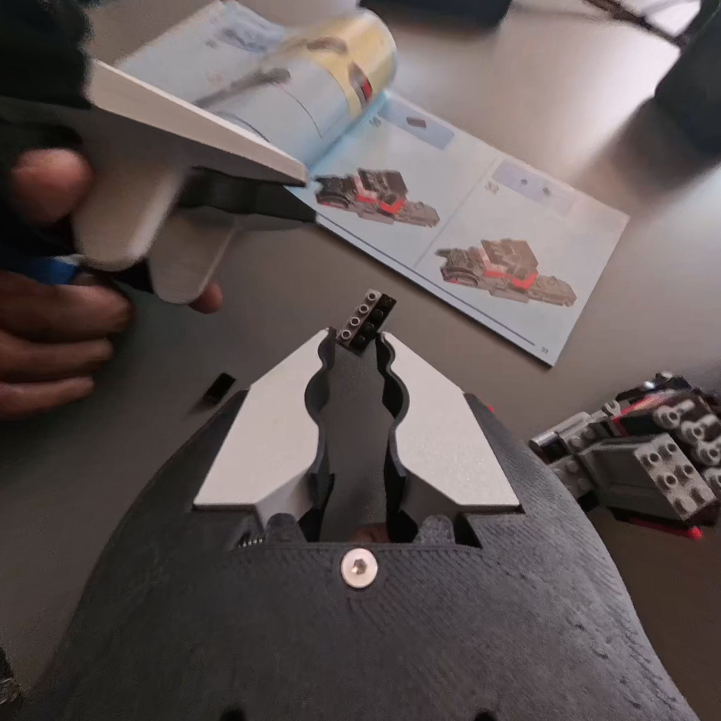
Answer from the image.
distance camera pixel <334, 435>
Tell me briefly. The estimated depth of pixel <334, 435> from the camera is 15cm.
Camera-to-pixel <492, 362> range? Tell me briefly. The estimated depth of pixel <492, 362> from the camera is 17cm.
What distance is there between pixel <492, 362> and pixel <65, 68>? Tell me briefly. The vector from pixel <492, 362> to pixel <65, 68> has a length of 20cm.
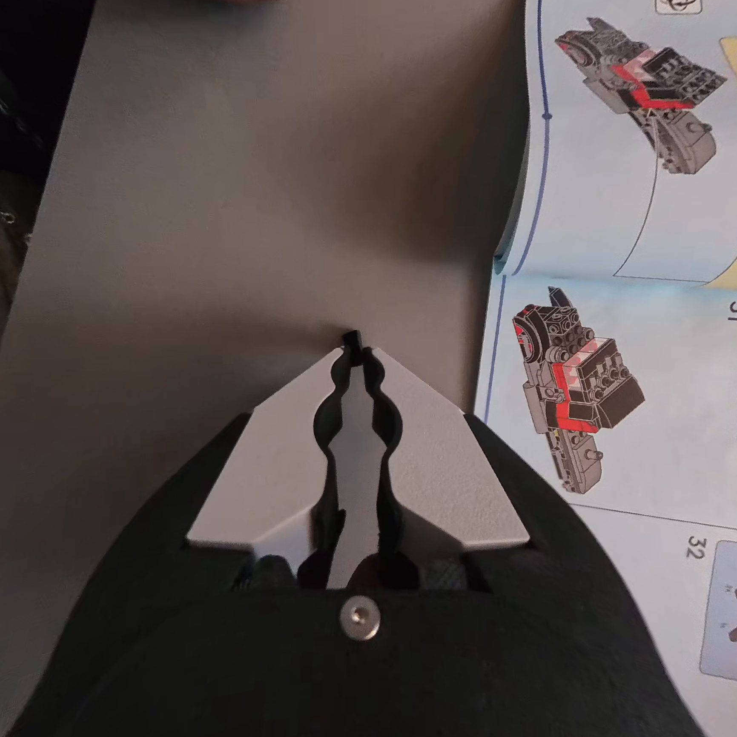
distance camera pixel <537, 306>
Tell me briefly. The estimated depth of pixel <537, 306> from the camera is 15cm.
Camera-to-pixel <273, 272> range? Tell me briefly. The estimated depth of pixel <273, 272> from the camera is 16cm.
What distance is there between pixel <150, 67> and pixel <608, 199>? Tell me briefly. The vector from pixel <150, 67> to pixel <608, 199> has a length of 21cm.
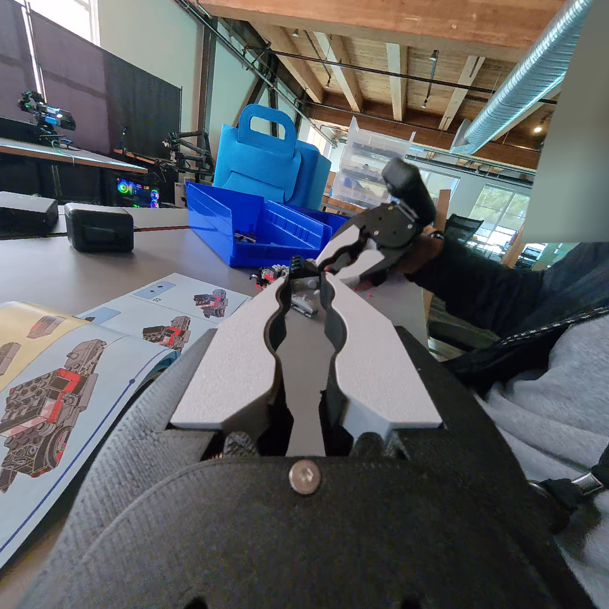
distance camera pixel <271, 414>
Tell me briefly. The estimated depth of pixel <271, 414> from the camera is 7cm.
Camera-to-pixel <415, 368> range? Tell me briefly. The estimated depth of pixel <415, 368> from the camera is 8cm.
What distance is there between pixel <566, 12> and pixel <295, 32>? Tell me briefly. The vector from pixel <566, 12> to pixel <295, 32> has a length of 439cm.
